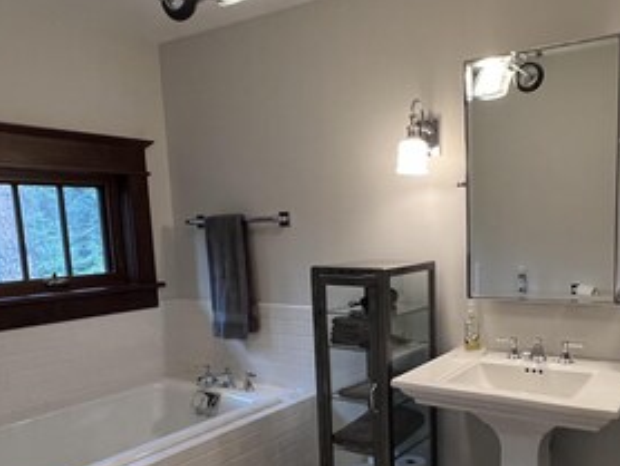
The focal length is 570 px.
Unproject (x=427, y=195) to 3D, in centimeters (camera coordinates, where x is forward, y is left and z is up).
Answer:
(246, -52, 15)

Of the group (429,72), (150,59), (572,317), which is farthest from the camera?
(150,59)

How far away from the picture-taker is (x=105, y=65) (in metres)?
3.31

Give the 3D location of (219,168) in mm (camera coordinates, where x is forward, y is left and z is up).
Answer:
(3281, 448, 318)

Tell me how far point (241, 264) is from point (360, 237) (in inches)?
28.7

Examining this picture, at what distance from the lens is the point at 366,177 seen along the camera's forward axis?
2.66 metres

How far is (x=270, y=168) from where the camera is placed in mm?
3048

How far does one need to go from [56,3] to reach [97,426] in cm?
206

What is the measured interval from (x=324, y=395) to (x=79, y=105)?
1.94 meters

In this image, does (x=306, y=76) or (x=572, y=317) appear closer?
(x=572, y=317)

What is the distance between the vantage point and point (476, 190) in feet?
7.49

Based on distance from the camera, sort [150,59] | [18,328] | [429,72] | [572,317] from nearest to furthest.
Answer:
[572,317], [429,72], [18,328], [150,59]

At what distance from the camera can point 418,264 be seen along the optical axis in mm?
2379

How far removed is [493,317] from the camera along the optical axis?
2273 mm

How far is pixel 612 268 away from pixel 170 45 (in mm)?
2628

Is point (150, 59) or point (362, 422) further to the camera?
point (150, 59)

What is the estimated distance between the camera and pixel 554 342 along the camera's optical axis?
2.12 m

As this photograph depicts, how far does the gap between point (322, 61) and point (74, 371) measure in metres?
1.97

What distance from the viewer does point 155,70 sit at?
11.5 feet

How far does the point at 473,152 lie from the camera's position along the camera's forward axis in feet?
7.50

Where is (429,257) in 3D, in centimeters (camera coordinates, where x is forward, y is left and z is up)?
(246, -54, -12)

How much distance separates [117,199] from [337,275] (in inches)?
65.4

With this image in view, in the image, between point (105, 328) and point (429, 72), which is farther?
point (105, 328)
